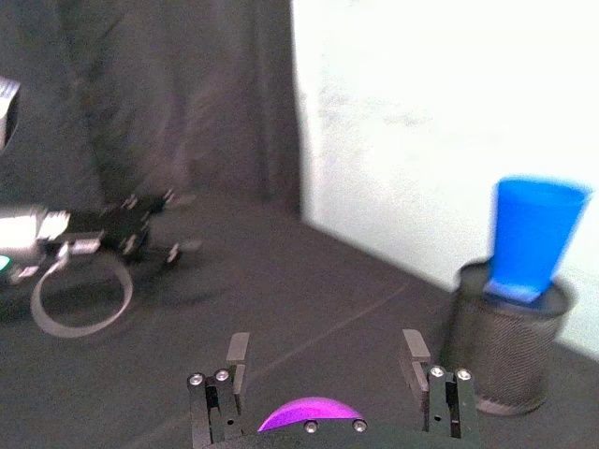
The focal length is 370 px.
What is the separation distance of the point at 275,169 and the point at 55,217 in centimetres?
65.1

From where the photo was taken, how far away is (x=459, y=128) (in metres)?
0.683

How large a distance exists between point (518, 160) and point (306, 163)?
0.598 m

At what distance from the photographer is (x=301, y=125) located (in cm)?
104.9

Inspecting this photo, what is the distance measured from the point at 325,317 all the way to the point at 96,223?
263mm

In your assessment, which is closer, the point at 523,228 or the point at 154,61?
the point at 523,228

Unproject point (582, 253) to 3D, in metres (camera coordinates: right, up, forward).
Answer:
(0.439, -0.043, 0.565)

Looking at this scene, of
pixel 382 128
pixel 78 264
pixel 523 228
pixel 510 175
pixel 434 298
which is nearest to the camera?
pixel 523 228

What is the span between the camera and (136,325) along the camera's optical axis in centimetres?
40.6

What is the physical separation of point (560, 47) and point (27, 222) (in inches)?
27.77

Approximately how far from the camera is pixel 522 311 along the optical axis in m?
0.266

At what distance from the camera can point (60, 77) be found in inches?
26.44

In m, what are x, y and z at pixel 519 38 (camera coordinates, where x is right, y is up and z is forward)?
(0.343, 0.289, 0.565)

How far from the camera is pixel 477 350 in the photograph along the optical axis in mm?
292

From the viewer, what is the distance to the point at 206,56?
0.800m

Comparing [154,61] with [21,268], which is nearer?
[21,268]

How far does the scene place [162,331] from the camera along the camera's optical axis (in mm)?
397

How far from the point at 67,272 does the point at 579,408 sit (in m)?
0.600

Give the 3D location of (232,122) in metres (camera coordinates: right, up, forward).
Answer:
(-0.158, 0.246, 0.877)

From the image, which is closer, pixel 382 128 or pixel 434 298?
pixel 434 298

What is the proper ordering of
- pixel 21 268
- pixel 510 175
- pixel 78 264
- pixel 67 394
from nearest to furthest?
pixel 67 394
pixel 21 268
pixel 78 264
pixel 510 175

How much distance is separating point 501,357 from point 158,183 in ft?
2.526

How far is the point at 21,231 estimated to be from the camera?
1.115 feet
